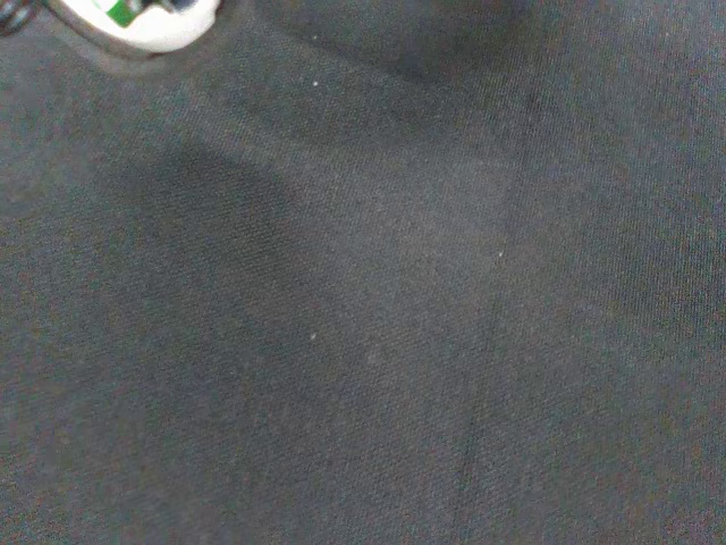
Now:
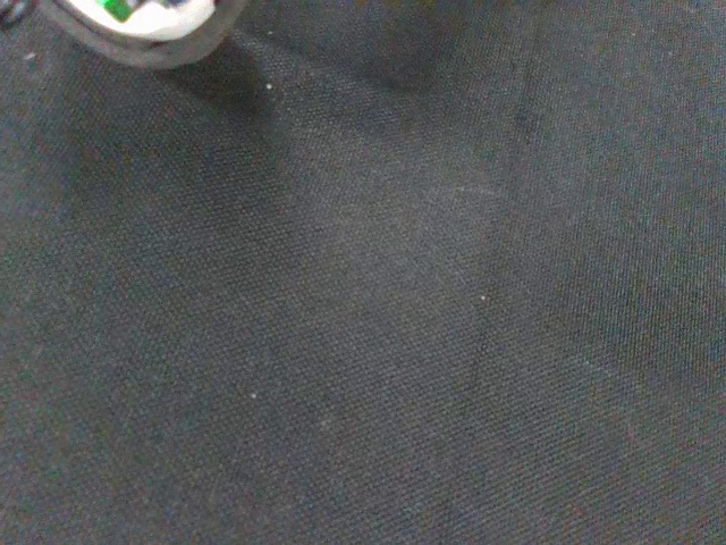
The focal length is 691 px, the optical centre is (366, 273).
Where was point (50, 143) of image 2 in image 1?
[143, 139]
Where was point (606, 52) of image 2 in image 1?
[608, 36]
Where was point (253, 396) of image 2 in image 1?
[313, 337]
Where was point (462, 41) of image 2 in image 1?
[479, 34]
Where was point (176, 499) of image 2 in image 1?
[258, 415]
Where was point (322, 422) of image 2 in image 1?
[369, 357]
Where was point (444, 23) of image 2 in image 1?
[462, 19]
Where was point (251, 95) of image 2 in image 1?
[302, 92]
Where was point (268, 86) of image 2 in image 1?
[314, 84]
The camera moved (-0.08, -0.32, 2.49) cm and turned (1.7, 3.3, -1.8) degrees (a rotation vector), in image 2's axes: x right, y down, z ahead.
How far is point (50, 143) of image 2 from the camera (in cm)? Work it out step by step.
Match in image 1: (143, 139)
Lens distortion: small
With the camera's turn undone = (143, 139) rotated by (-1.7, -3.3, 1.8) degrees = (104, 150)
Shift in x = 104 - 50 = 54 px
Pixels from centre = 104 - 366 = -262 px
Depth = (focal length * move right - pixels from centre * move ahead) / shift = (691 * (-0.08) - (-262) * 2.49) / 54 = (-55.28 - (-652.38)) / 54 = 597.1 / 54 = 11.1 cm
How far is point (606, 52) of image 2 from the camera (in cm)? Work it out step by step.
Match in image 1: (608, 36)
Lens distortion: small
With the camera's turn undone = (608, 36) rotated by (-1.7, -3.3, 1.8) degrees = (569, 70)
Shift in x = 569 - 606 = -37 px
Pixels from centre = 569 - 366 = 203 px
Depth = (focal length * move right - pixels from centre * move ahead) / shift = (691 * (-0.08) - 203 * 2.49) / (-37) = (-55.28 - 505.47) / (-37) = -560.75 / (-37) = 15.2 cm
